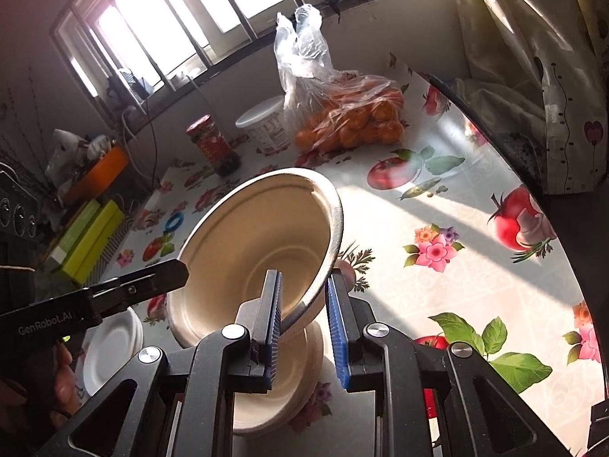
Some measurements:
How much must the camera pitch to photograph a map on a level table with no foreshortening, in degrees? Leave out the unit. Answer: 51
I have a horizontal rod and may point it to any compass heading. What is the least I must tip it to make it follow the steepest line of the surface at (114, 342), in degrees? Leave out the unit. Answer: 3
